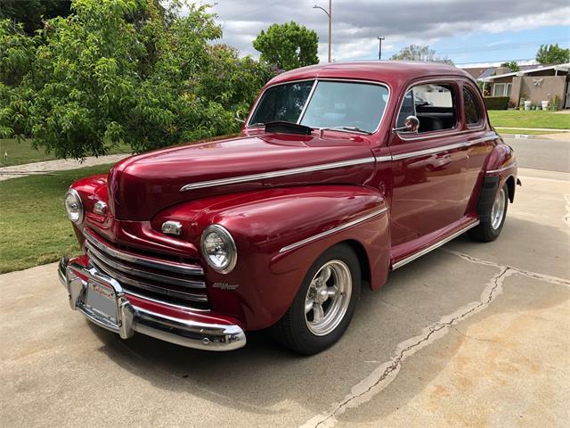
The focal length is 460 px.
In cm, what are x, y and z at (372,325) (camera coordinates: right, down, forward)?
(62, 78, 322)

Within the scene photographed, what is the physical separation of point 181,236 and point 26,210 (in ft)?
15.7

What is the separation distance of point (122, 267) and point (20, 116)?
5203 mm

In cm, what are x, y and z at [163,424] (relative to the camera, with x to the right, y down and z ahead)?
(-59, 103, 224)

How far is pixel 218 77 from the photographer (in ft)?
26.0

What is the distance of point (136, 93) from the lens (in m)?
6.68

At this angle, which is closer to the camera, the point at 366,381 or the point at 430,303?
the point at 366,381

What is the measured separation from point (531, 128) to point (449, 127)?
60.4 feet

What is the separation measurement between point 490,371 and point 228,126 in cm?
551

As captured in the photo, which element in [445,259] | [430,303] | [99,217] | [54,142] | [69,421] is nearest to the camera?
[69,421]

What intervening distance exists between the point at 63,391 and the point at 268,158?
1.76 m

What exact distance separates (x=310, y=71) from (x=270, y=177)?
156 centimetres

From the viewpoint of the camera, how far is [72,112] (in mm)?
6258

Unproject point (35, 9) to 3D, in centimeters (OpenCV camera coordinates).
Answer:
(-934, -764, 1714)

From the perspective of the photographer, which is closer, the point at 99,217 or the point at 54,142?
the point at 99,217

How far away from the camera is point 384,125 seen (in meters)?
3.45

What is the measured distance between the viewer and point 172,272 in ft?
8.00

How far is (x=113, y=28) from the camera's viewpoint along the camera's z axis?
675 centimetres

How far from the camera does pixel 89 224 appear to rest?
3059 mm

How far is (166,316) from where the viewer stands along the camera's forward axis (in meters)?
2.38

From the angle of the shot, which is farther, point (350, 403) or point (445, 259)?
point (445, 259)

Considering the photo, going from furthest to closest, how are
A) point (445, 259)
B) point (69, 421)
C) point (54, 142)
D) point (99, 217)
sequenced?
point (54, 142) > point (445, 259) > point (99, 217) > point (69, 421)

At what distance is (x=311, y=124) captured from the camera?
3.65m
